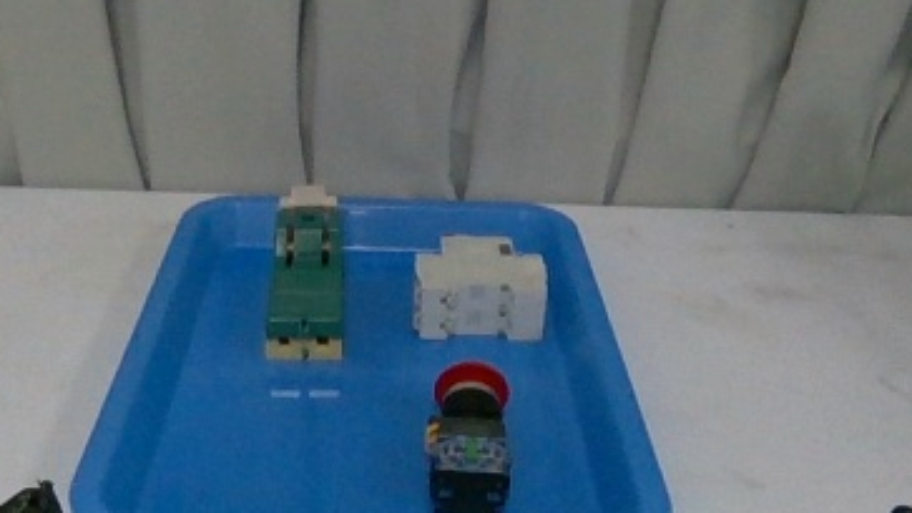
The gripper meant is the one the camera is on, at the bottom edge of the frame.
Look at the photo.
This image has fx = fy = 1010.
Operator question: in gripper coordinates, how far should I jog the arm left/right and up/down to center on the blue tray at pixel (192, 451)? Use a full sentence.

In the gripper frame, pointing the fingers straight at the blue tray at pixel (192, 451) calls for a shift of 0.095 m to the left and 0.257 m down.

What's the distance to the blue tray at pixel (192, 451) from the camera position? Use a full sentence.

The photo places the blue tray at pixel (192, 451) at a depth of 0.508 m.

